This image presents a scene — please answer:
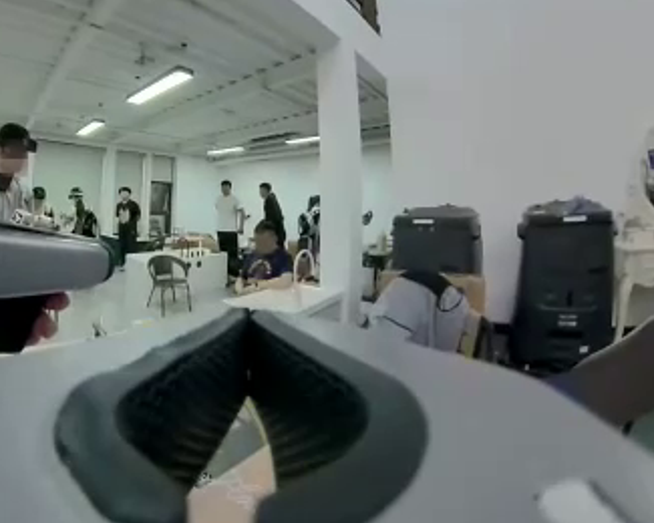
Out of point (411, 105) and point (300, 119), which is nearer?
point (411, 105)

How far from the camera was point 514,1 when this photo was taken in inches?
73.82

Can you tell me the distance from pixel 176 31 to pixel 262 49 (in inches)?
32.70

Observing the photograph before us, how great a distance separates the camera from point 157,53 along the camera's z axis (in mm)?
2026

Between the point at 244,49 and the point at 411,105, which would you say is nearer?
the point at 244,49

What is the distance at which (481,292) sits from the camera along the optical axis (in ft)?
5.756

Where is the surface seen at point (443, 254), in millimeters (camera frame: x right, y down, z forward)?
(732, -22, 1972)

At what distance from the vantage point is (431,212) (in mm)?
2078

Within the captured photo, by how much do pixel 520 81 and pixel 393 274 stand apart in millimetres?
1852

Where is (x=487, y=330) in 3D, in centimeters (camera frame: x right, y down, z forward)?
(66.5, 30.9, 129.8)

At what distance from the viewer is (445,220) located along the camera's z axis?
1936 millimetres

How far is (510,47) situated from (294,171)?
372.9 cm

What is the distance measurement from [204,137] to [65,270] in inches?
205.19

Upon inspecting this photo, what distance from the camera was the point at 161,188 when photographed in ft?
14.849

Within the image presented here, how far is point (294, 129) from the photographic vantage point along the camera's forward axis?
14.980 feet

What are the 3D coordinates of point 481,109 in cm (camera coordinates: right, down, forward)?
(134.2, -114.3, 226.3)

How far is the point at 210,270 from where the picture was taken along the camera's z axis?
4450 millimetres

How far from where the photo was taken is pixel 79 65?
1.909 metres

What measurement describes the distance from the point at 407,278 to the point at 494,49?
211.6 cm

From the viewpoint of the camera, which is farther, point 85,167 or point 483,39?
point 85,167

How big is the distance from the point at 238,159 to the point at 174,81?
9.858ft
